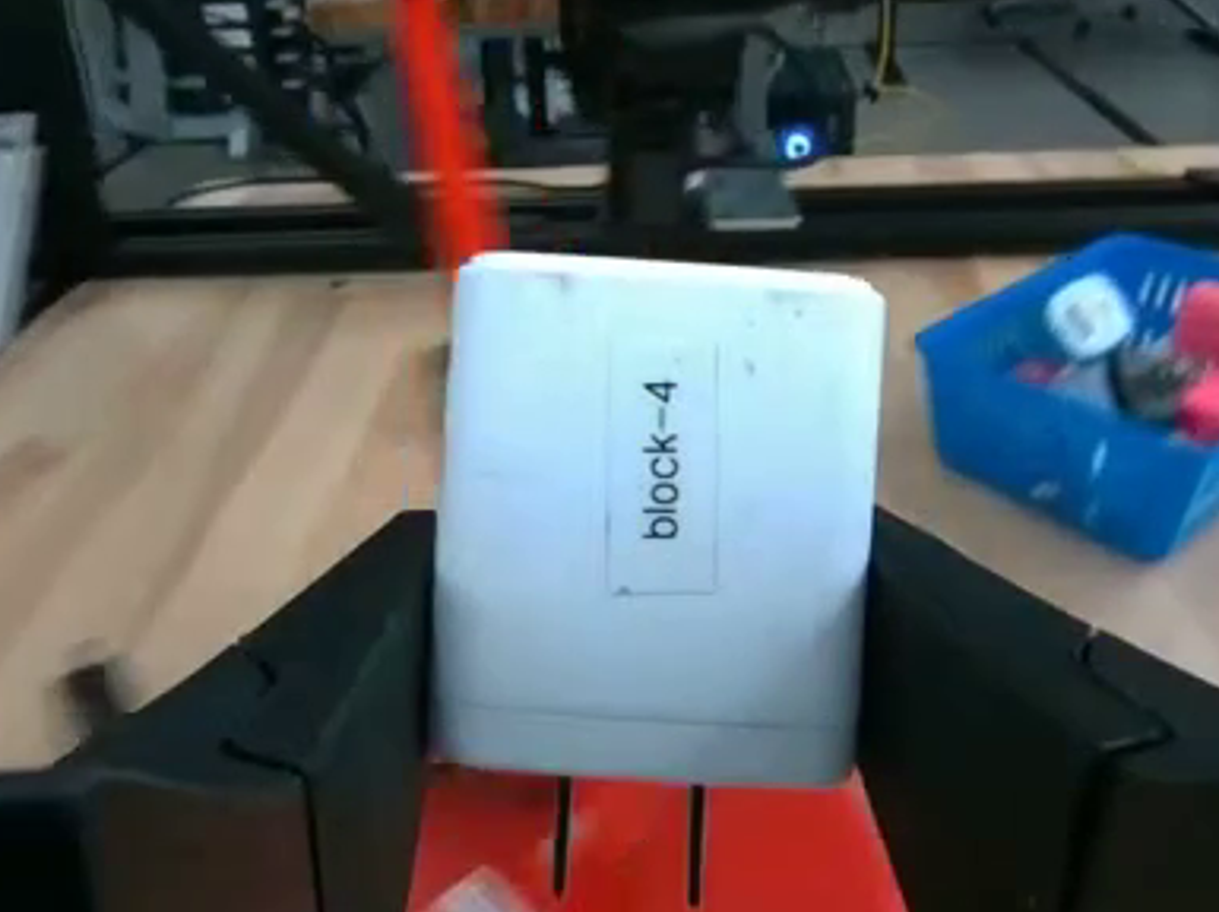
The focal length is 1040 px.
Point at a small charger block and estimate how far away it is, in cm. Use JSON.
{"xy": [663, 384], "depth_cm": 8.4}
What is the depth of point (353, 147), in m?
0.60
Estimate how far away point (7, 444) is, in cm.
48.0
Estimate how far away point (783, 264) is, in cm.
60.2
